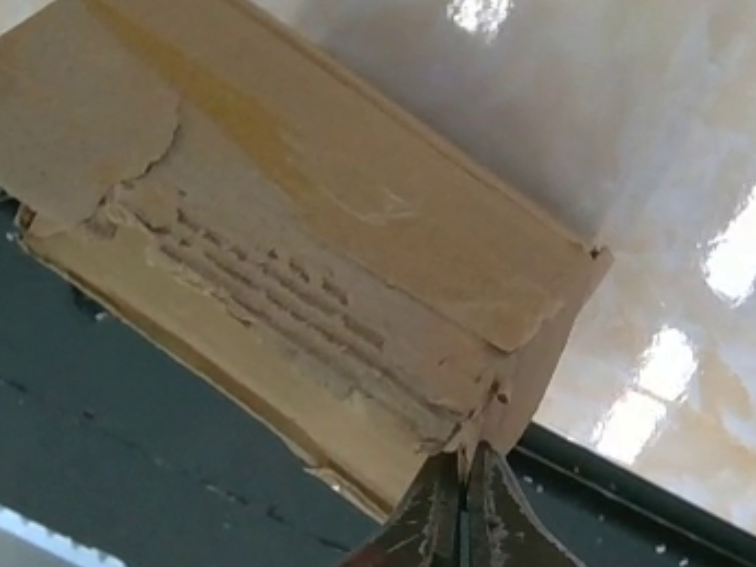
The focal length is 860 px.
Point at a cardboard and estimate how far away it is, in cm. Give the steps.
Position in the image: (305, 244)
Endpoints: (8, 33), (530, 414)
Apparent size = √((530 − 8)² + (414 − 33)²) = 646 px
Physical size ≈ 11.5 cm
Distance = focal length × physical size / apparent size = 860 × 11.5 / 646 = 15.3 cm
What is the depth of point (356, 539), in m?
0.32
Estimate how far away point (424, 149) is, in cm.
16.0
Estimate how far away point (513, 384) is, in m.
0.14
